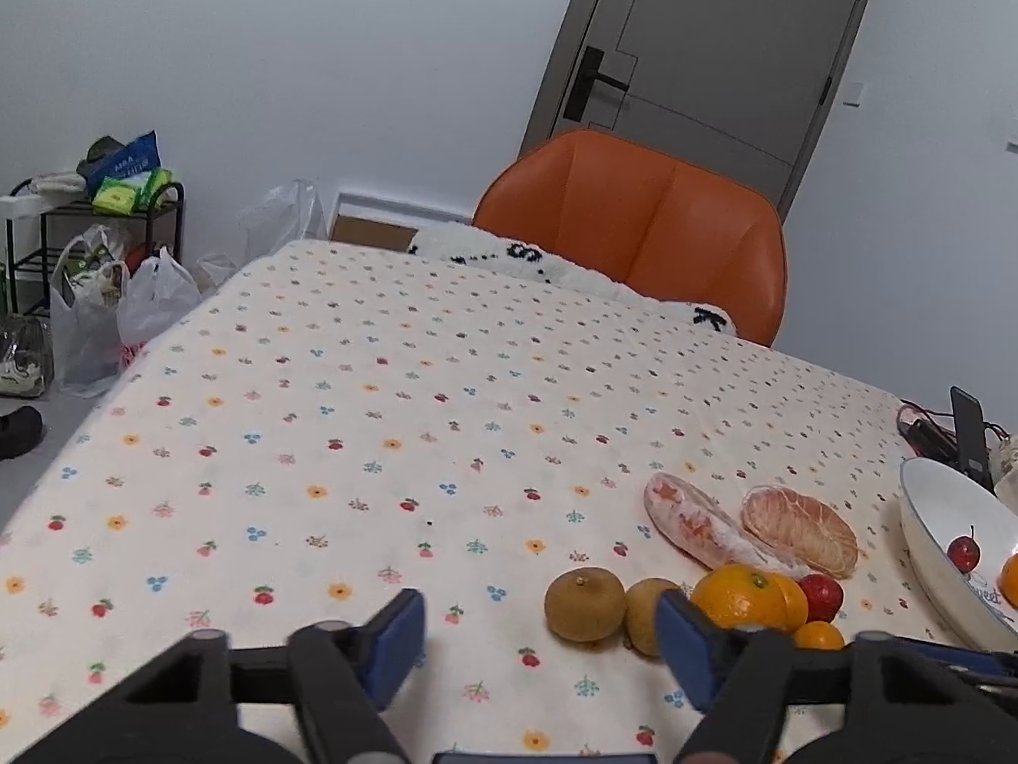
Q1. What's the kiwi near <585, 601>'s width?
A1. ~2.7 centimeters

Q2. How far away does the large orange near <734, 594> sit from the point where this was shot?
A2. ~18.9 centimeters

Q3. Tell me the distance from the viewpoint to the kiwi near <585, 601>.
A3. ~18.0 centimeters

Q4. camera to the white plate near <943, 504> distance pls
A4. ~34.8 centimeters

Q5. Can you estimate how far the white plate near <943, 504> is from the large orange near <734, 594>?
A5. ~27.9 centimeters

